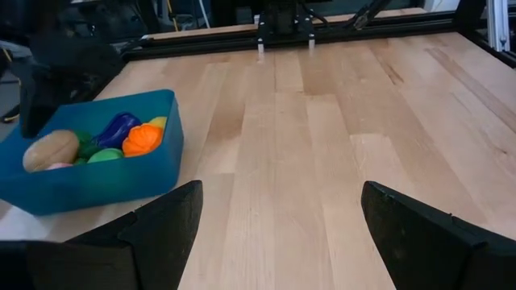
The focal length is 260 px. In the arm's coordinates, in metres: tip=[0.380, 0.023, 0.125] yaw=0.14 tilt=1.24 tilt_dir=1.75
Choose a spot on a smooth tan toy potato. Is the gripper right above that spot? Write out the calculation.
Smooth tan toy potato: at (54, 149)
Going straight down, the gripper lands: below the picture
Gap right in the picture ≈ -0.244 m
Gap up in the picture ≈ 0.144 m
Picture right, in the arm's axes = (cos(yaw), sin(yaw)) = (cos(0.14), sin(0.14)) = (0.990, 0.140)
Picture up, in the arm's axes = (-sin(yaw), cos(yaw)) = (-0.140, 0.990)
Move = gap right · picture right + gap up · picture up = -0.244 · (0.990, 0.140) + 0.144 · (-0.140, 0.990) = (-0.262, 0.108) m
New position = tip + move = (0.380, 0.023) + (-0.262, 0.108) = (0.118, 0.131) m
Length of the move = √((-0.262)² + 0.108²) = 0.283 m
Lined up (within 0.02 m)? 0.283 ≥ 0.02, so no
